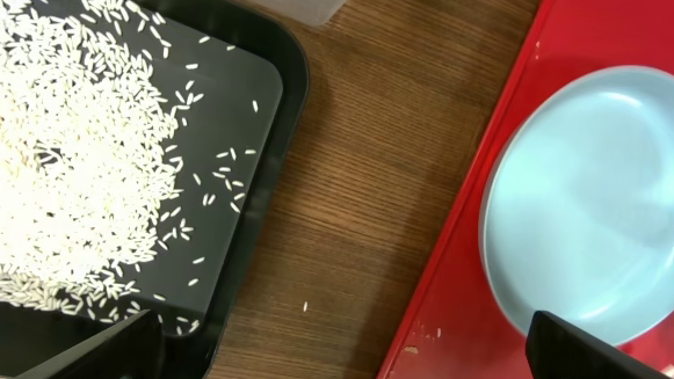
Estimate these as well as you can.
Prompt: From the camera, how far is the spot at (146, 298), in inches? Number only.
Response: 8.2

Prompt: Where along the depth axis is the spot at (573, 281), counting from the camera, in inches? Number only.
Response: 9.9

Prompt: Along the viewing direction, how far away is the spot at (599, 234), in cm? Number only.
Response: 25.0

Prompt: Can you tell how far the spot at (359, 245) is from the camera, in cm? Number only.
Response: 22.7

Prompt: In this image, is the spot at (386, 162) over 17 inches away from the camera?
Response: nope

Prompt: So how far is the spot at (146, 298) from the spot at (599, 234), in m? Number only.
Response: 0.289

